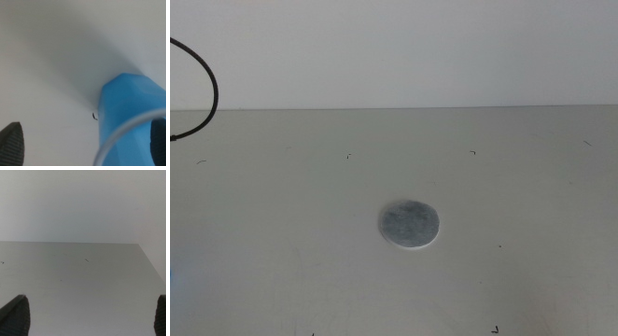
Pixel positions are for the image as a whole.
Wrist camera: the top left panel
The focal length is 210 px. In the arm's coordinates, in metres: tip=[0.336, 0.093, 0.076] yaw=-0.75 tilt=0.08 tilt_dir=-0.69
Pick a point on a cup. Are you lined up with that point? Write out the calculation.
Cup: at (137, 103)
Spot straight below the gripper: (81, 97)
Gap right in the image ≈ 0.042 m
Gap up in the image ≈ -0.002 m
Image right, in the arm's axes = (cos(yaw), sin(yaw)) = (cos(-0.75), sin(-0.75)) = (0.732, -0.682)
Image up, in the arm's axes = (-sin(yaw), cos(yaw)) = (0.682, 0.732)
Move = gap right * image right + gap up * image up = 0.042 * (0.732, -0.682) + (-0.002) * (0.682, 0.732) = (0.029, -0.030) m
New position = tip + move = (0.336, 0.093) + (0.029, -0.030) = (0.365, 0.063) m
Length of the move = sqrt(0.029^2 + (-0.030)^2) = 0.042 m
Lined up (within 0.02 m)? 0.042 >= 0.02, so no
